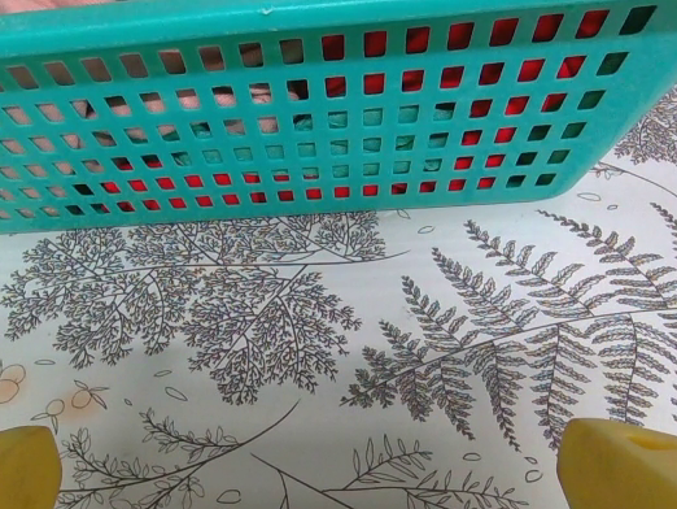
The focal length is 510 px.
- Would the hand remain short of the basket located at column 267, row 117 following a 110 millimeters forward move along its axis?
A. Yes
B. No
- B
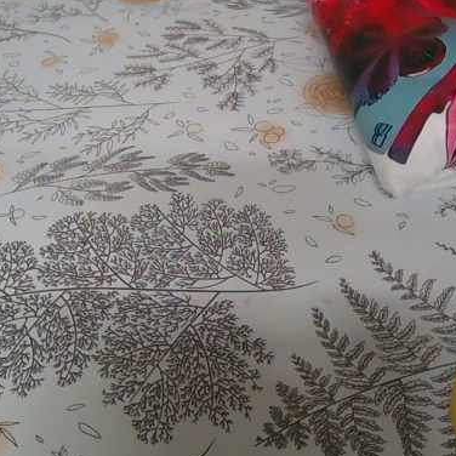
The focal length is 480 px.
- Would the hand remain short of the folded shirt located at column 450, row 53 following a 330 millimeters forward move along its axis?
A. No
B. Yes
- A
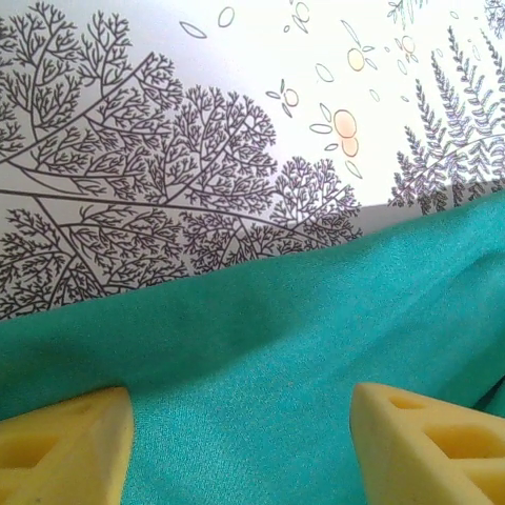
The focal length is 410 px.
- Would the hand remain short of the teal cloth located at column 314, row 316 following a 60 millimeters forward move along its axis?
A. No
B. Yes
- A
